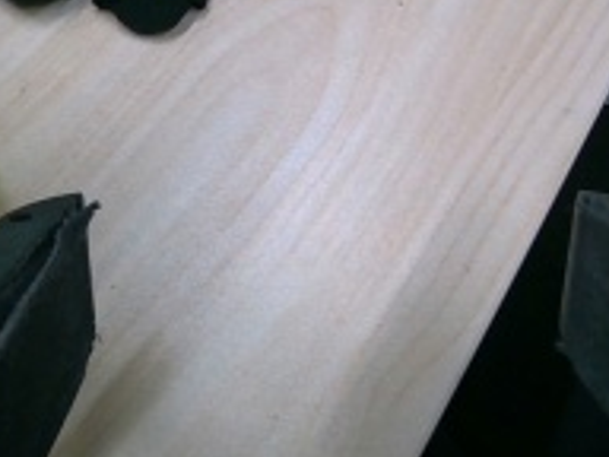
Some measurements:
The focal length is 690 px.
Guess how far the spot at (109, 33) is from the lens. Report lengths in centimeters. 15.0 centimeters
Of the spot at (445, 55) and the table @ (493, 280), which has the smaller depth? the table @ (493, 280)
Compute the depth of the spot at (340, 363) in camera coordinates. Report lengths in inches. 4.8 inches
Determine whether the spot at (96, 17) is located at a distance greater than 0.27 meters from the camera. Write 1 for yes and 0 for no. 0
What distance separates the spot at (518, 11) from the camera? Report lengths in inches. 6.2 inches
